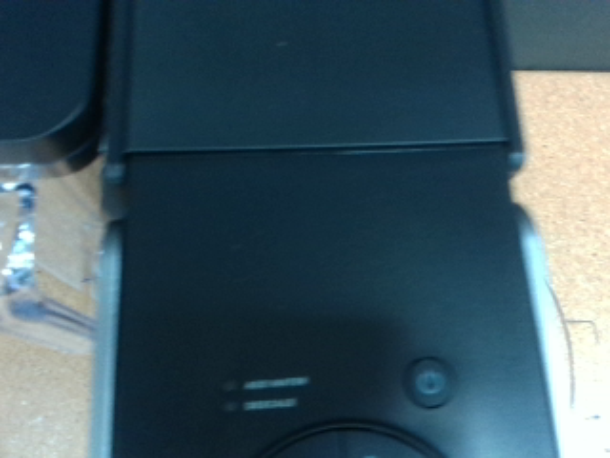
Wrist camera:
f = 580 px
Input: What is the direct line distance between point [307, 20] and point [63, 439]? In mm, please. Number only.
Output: 363
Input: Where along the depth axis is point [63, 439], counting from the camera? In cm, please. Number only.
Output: 42
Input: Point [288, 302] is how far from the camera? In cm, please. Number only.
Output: 15
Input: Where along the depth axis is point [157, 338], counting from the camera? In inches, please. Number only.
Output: 6
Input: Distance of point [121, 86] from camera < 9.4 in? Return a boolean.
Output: True
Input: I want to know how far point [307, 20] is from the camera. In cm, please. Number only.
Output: 18
